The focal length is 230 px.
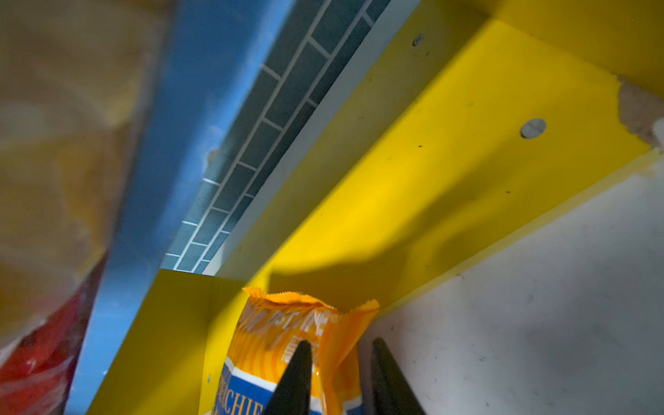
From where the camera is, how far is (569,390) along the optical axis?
0.090m

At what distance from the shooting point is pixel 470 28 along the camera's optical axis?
0.160 metres

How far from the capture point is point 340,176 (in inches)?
8.79

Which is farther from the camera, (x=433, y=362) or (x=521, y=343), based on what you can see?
(x=433, y=362)

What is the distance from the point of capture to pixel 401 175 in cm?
16.7

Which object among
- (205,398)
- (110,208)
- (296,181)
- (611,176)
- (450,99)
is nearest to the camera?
(110,208)

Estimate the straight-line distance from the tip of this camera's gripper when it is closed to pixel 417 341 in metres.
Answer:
0.068

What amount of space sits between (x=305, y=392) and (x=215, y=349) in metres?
0.330

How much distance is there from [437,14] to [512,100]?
113mm

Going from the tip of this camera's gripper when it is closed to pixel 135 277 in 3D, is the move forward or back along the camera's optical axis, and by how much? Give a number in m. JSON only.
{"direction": "back", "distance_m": 0.018}

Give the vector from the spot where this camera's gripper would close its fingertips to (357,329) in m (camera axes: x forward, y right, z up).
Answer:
(0.018, 0.011, 0.000)

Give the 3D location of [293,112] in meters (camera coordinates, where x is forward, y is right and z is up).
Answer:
(0.368, -0.069, 0.153)

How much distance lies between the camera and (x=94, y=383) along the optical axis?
0.131 metres

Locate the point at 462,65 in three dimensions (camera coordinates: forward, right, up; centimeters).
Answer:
(15.5, 8.3, 9.3)

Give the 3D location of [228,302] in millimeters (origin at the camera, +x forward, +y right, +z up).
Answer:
(345, -160, -119)

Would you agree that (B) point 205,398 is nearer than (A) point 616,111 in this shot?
No

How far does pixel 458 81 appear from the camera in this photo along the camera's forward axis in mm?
154

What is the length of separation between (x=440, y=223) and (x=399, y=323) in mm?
65

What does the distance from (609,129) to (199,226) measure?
57.6 centimetres

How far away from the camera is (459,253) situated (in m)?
0.126

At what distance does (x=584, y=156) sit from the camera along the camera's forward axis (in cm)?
9.8

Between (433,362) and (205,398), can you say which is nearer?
(433,362)

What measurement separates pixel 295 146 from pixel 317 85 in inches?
3.58

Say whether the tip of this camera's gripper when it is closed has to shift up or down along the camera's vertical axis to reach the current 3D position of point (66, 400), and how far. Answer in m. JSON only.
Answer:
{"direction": "down", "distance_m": 0.052}

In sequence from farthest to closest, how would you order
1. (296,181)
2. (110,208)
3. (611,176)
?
(296,181) > (611,176) > (110,208)

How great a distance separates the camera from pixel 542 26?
123 millimetres
